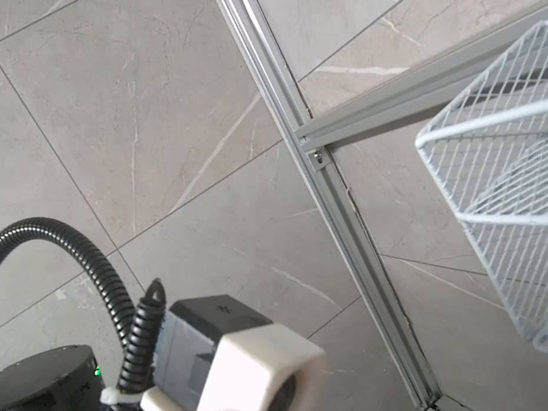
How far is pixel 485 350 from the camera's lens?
456 millimetres

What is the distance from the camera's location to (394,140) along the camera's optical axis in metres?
0.421

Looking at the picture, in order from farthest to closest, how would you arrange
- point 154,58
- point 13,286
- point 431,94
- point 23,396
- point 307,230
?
1. point 307,230
2. point 154,58
3. point 13,286
4. point 431,94
5. point 23,396

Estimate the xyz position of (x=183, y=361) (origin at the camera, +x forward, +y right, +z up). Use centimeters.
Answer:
(10.1, -2.5, -4.0)

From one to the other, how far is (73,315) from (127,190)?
0.521 feet

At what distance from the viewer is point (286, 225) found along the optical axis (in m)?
0.559

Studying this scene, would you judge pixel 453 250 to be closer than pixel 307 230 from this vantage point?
Yes

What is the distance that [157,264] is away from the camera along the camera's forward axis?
49.9 cm

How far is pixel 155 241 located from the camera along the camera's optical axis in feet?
1.636

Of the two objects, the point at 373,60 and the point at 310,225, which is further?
the point at 310,225

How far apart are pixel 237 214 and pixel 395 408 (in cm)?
39.5

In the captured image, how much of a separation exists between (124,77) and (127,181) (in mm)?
116

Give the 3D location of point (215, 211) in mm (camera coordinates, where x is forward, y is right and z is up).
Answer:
(526, -80, -11)

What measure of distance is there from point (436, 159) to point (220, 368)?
0.151 metres

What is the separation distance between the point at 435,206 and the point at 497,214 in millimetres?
245

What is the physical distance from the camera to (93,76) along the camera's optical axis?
0.479m

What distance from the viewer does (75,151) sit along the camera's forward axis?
47.0cm

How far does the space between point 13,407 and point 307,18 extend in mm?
428

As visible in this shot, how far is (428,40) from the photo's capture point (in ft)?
1.100

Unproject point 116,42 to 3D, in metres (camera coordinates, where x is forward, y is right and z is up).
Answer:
(0.489, -0.190, 0.177)

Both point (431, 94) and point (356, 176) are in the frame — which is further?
point (356, 176)

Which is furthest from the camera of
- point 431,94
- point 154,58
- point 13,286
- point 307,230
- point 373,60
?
point 307,230

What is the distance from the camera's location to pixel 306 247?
22.42 inches
